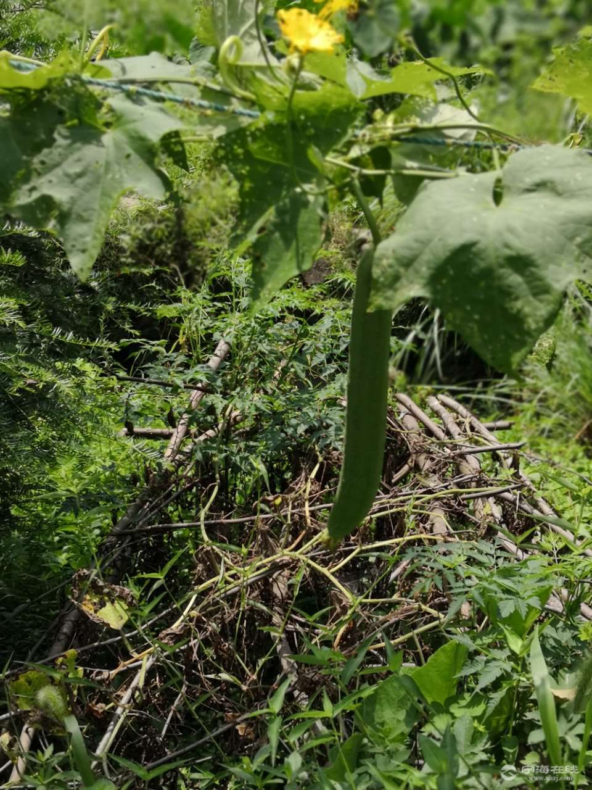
Question: What's the distance from my viewpoint to the twig at pixel column 163, row 383 in m?
Answer: Around 2.42 meters

Question: How far away does the yellow flower at pixel column 307, row 31 sit from the point where this was shot in m?
Answer: Around 1.33 meters

Question: What's the distance from my viewpoint to the vine stem at pixel column 289, row 121 in m?
Answer: Around 1.40 meters

Question: Depth to the blue plastic wire at pixel column 152, row 93, please. (in m)
Answer: Around 1.45 meters

Question: How far do you reckon the yellow flower at pixel column 307, row 31 is from the yellowing leaf at pixel column 105, row 611 in m?
Answer: Around 1.09 meters

Question: Checking: how far is the yellowing leaf at pixel column 105, row 611 from my camera right now in m?
Answer: Around 2.04 meters

Question: What is the distance between the camera and the green grass blade at pixel column 544, row 702 in m?
Answer: Around 1.69 meters

